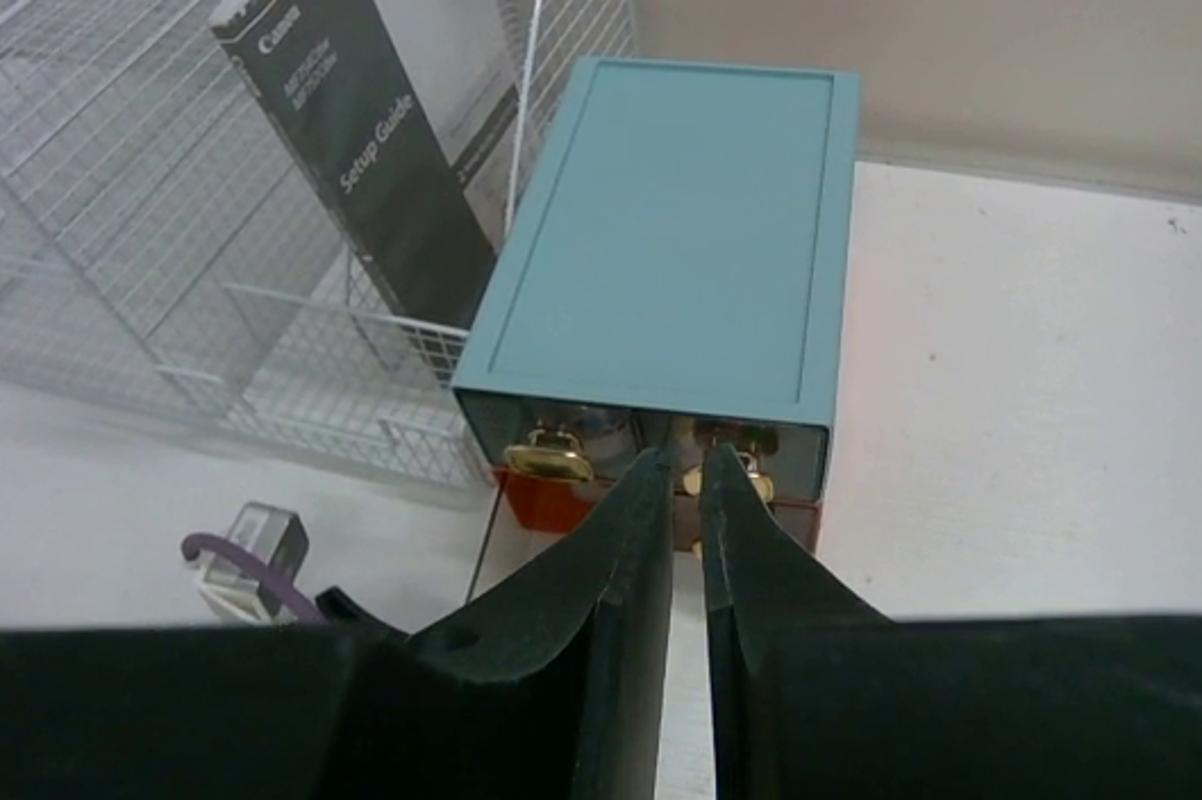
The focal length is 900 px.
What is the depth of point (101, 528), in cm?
50.9
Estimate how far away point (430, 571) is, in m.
0.487
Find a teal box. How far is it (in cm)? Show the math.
Position in the image: (662, 307)
Edges: (502, 254), (844, 288)
Span in pixels = sqrt((844 - 502)^2 + (288 - 254)^2) = 344 px
Physical span ≈ 16.0 cm
Distance = focal length * physical span / span in pixels = 900 * 16.0 / 344 = 41.9 cm
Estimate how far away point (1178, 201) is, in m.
0.635
